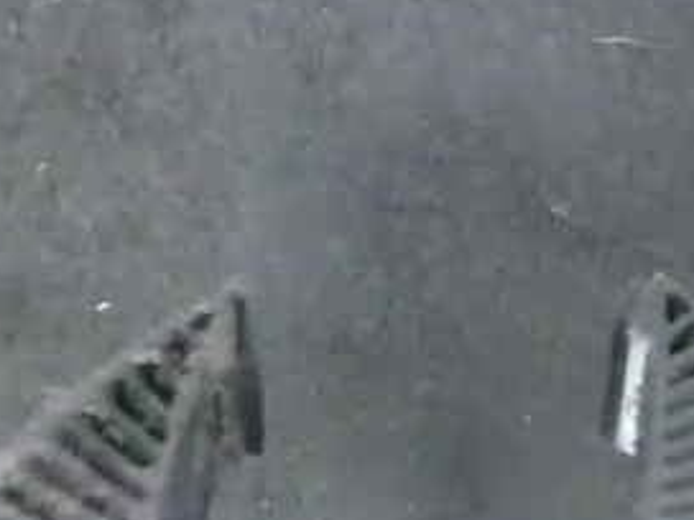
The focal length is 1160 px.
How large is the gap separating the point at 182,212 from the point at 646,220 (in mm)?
66

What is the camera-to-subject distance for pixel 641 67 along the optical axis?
16.7cm

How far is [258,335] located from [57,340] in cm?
2.7

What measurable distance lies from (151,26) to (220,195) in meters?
0.026

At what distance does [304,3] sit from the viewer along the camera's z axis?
16.2cm

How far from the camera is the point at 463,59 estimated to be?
16.4cm

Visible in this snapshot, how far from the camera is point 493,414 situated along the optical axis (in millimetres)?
163

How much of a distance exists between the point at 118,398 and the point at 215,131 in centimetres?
5.6

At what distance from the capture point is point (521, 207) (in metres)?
0.164

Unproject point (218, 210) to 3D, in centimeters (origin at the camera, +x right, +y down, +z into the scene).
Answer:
(-1.8, -0.7, 16.0)

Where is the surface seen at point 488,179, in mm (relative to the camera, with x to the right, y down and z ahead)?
(20, -11, 164)

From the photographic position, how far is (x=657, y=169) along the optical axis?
0.545ft

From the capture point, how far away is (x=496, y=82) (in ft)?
0.540

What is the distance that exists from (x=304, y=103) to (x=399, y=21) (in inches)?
0.71

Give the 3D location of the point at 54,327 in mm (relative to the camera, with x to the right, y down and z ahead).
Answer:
(-39, 9, 158)

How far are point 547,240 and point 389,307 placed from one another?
2.5cm

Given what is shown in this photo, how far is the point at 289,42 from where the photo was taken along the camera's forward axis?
0.162m

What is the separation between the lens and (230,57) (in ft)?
0.529
